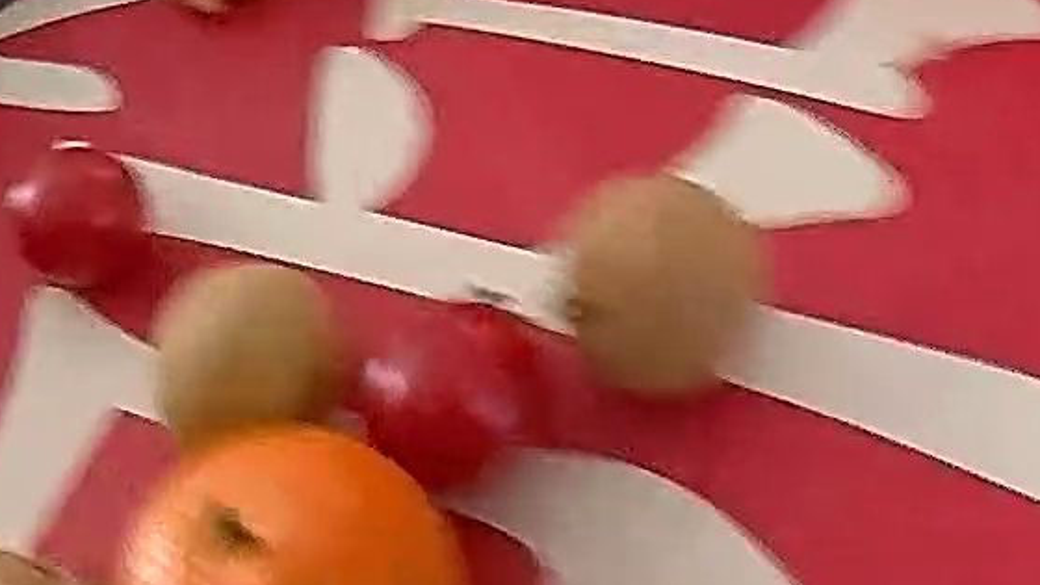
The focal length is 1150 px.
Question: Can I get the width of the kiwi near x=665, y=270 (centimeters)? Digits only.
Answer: 2.3

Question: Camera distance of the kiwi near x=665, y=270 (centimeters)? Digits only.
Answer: 12.3

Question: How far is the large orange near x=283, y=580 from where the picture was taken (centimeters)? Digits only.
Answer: 10.0

